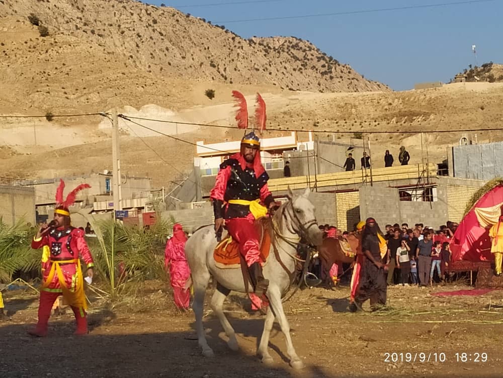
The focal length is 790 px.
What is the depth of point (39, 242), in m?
11.812
